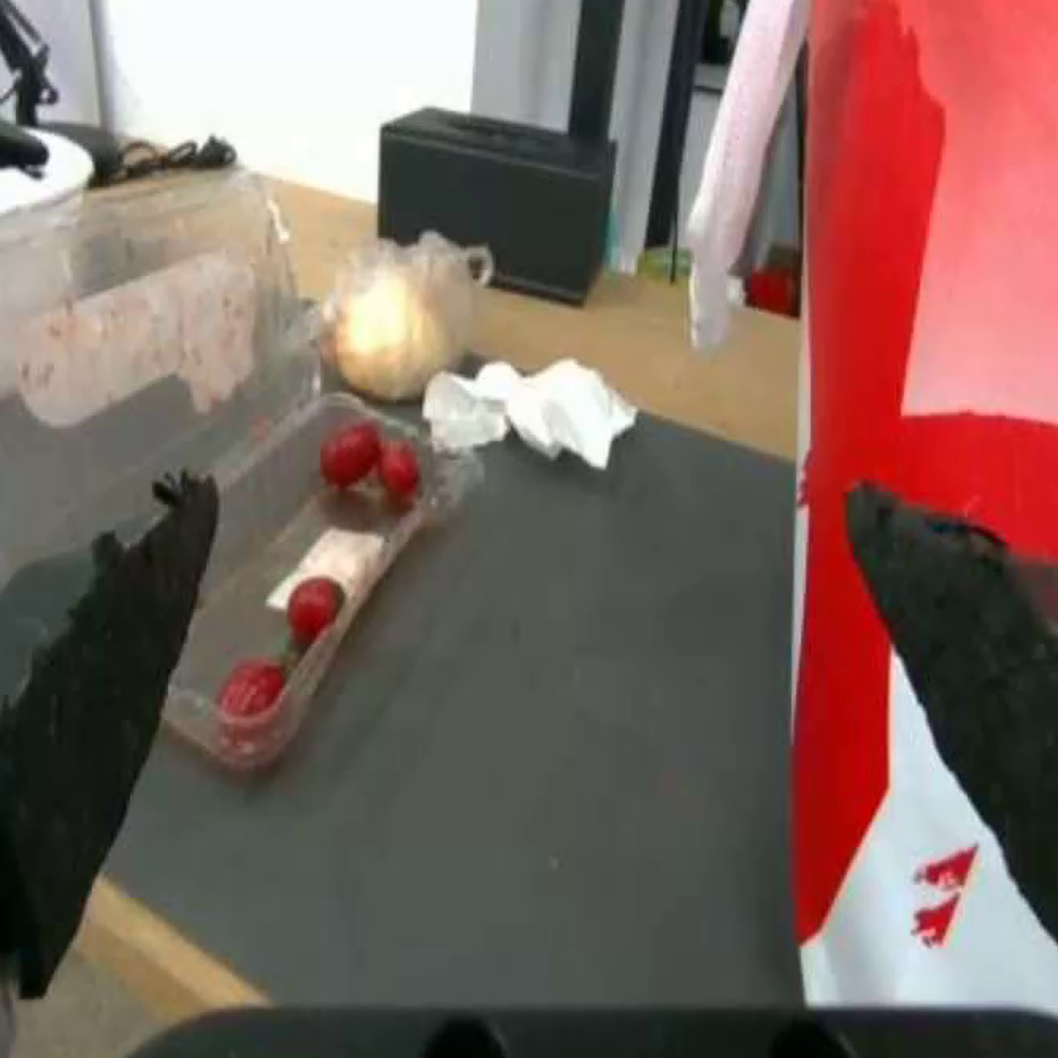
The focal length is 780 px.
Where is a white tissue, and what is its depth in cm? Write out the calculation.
Position in the image: (560, 406)
Endpoints: (425, 393), (633, 420)
Span in the image = √((633 - 425)² + (420 - 393)²) = 210 px
Actual span ≈ 13.8 cm
Depth = focal length × actual span / span in the image = 780 × 13.8 / 210 = 51.3 cm
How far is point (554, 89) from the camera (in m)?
1.00
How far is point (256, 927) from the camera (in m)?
0.24
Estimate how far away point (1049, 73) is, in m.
0.15
